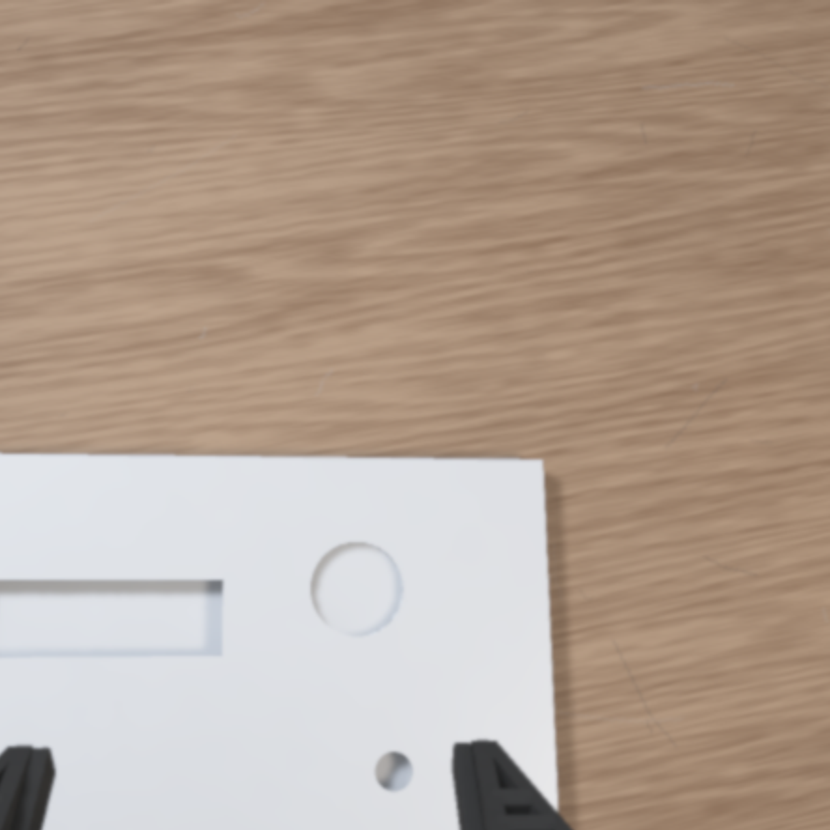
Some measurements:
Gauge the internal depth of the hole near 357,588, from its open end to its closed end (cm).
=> 0.3 centimetres
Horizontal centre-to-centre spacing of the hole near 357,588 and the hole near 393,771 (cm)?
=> 5.1 centimetres
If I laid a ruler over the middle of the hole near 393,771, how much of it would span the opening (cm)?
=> 1.1 centimetres
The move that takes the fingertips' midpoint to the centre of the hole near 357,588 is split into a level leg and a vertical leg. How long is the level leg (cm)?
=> 4.6 centimetres
